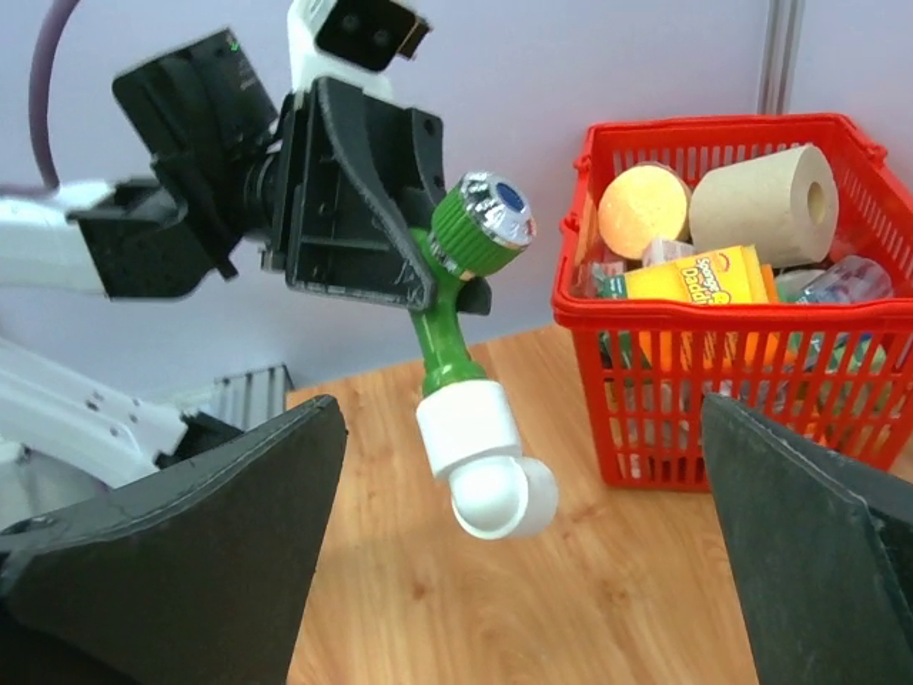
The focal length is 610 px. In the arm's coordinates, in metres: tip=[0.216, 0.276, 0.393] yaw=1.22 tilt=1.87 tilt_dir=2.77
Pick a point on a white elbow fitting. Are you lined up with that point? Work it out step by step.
White elbow fitting: at (500, 481)
Spot straight below the gripper: below the image
Offset right in the image ≈ -0.009 m
Offset up in the image ≈ 0.047 m
Image right, in the arm's axes = (cos(yaw), sin(yaw)) = (cos(1.22), sin(1.22)) = (0.344, 0.939)
Image up, in the arm's axes = (-sin(yaw), cos(yaw)) = (-0.939, 0.344)
Move = offset right * image right + offset up * image up = -0.009 * (0.344, 0.939) + 0.047 * (-0.939, 0.344) = (-0.047, 0.008) m
Target = tip + move = (0.216, 0.276) + (-0.047, 0.008) = (0.169, 0.284) m
Length of the move = sqrt((-0.047)^2 + 0.008^2) = 0.048 m
Lined up (within 0.02 m)? 0.048 >= 0.02, so no
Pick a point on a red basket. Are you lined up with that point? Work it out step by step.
Red basket: at (853, 406)
Spot straight below the gripper: below the image
Offset right in the image ≈ 0.252 m
Offset up in the image ≈ 0.266 m
Image right, in the arm's axes = (cos(yaw), sin(yaw)) = (cos(1.22), sin(1.22)) = (0.344, 0.939)
Image up, in the arm's axes = (-sin(yaw), cos(yaw)) = (-0.939, 0.344)
Move = offset right * image right + offset up * image up = 0.252 * (0.344, 0.939) + 0.266 * (-0.939, 0.344) = (-0.163, 0.328) m
Target = tip + move = (0.216, 0.276) + (-0.163, 0.328) = (0.053, 0.604) m
Length of the move = sqrt((-0.163)^2 + 0.328^2) = 0.366 m
Lined up (within 0.02 m)? 0.366 >= 0.02, so no
